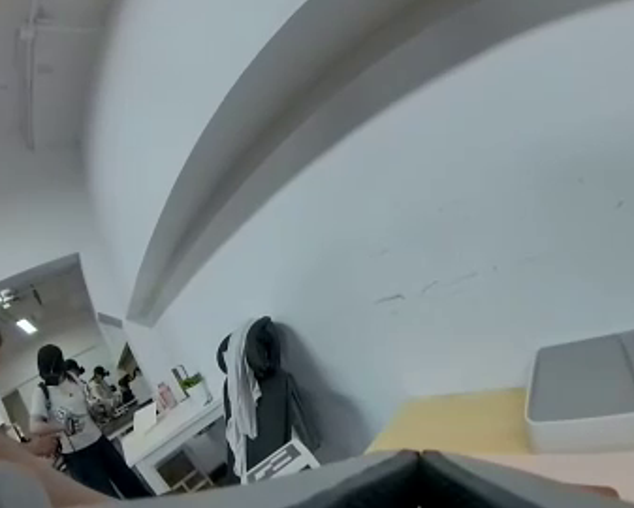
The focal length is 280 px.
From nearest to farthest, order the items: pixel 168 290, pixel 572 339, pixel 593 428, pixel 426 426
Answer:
pixel 593 428 < pixel 572 339 < pixel 426 426 < pixel 168 290

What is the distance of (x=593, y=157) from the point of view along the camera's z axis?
0.951 ft

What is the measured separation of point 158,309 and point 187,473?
1774 millimetres

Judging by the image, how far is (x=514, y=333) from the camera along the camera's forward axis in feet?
1.353

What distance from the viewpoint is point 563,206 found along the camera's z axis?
33.2cm

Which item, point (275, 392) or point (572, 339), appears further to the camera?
point (275, 392)

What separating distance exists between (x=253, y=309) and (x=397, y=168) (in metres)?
0.720

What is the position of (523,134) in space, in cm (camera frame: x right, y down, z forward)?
(30.6, -20.8, 36.4)

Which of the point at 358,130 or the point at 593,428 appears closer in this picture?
the point at 593,428

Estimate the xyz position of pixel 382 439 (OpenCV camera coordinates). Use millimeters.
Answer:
(116, 386, 507)

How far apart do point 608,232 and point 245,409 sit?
0.985 m

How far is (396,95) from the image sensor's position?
51.7 cm

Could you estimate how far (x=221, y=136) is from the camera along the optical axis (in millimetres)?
741

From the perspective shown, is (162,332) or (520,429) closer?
(520,429)

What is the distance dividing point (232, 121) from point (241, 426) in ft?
2.756

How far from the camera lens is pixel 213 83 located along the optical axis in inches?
25.04

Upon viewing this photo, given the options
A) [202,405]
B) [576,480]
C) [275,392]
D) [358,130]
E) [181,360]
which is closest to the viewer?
[576,480]

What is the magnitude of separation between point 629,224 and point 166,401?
8.156ft

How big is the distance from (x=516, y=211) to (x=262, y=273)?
0.744m

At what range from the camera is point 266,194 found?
0.845 meters

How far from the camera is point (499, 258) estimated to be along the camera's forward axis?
0.419 metres

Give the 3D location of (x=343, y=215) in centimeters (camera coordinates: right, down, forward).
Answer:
(5.7, -8.7, 65.6)

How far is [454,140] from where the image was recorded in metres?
0.450
